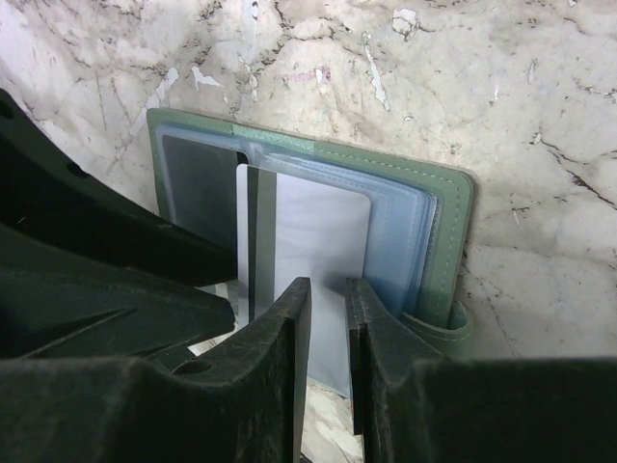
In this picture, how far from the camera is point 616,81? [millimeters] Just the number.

86

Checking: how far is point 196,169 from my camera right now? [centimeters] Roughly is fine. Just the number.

19

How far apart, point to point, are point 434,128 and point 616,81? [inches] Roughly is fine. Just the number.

2

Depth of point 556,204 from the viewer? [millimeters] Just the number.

102

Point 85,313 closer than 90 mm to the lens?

no

